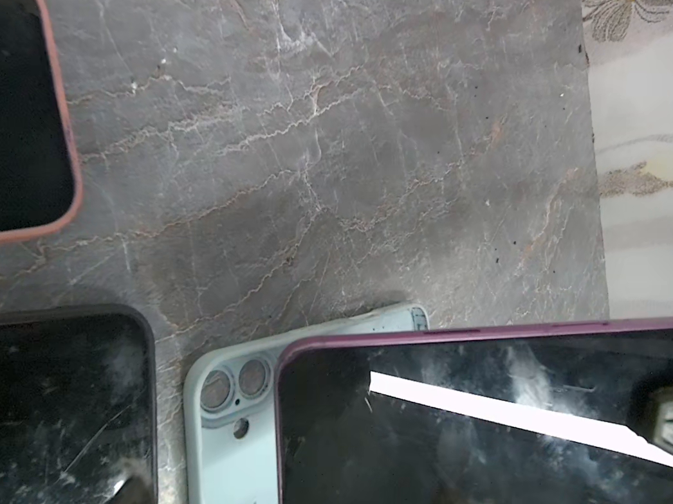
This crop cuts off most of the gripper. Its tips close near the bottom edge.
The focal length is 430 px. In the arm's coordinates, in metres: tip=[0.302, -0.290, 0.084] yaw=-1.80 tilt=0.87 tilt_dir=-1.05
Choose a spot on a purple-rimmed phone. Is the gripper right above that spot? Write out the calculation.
Purple-rimmed phone: pixel (492, 412)
Spot straight below the gripper: (157, 429)
Offset right in the picture ≈ 0.072 m
Offset up in the picture ≈ 0.007 m
Picture right, in the arm's axes = (cos(yaw), sin(yaw)) = (cos(-1.80), sin(-1.80)) = (-0.227, -0.974)
Picture up, in the arm's axes = (-sin(yaw), cos(yaw)) = (0.974, -0.227)
Move = offset right · picture right + offset up · picture up = 0.072 · (-0.227, -0.974) + 0.007 · (0.974, -0.227) = (-0.010, -0.072) m
New position = tip + move = (0.302, -0.290) + (-0.010, -0.072) = (0.292, -0.362) m
Distance to move = √((-0.010)² + (-0.072)²) = 0.073 m
Lined up (within 0.02 m)? 0.073 ≥ 0.02, so no
